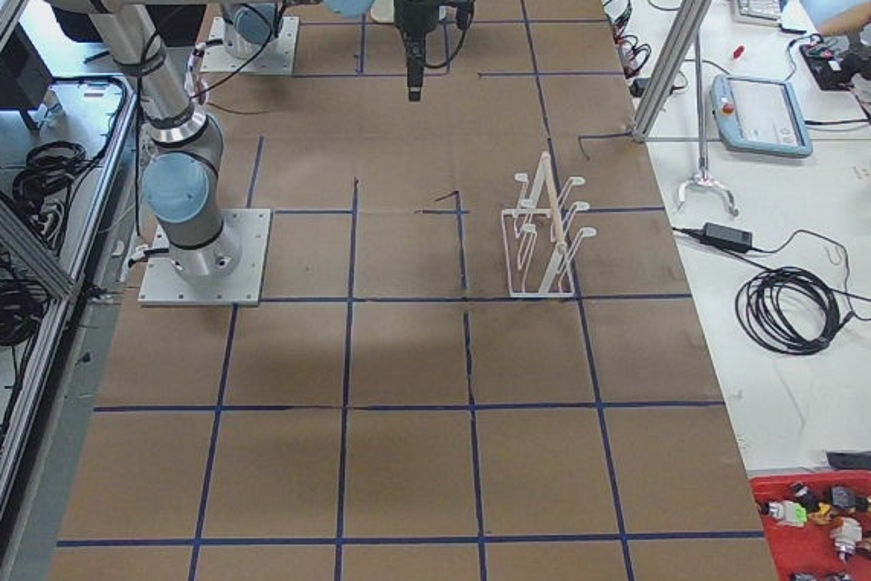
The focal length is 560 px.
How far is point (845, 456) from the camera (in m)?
1.061
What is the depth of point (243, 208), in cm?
128.7
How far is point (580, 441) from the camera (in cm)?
102.8
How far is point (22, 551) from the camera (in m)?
1.698
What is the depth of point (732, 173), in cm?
145.2
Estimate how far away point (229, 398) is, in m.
1.075
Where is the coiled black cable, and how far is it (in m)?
(786, 311), 1.219 m
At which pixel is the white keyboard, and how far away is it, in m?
(758, 2), 1.765 m
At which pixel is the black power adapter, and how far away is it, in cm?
(719, 232), 133.0 cm
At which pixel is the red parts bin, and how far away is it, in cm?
(830, 531), 100.0 cm
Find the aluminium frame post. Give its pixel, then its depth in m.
(699, 0), 1.098 m
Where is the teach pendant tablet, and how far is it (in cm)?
(755, 116), 151.9 cm
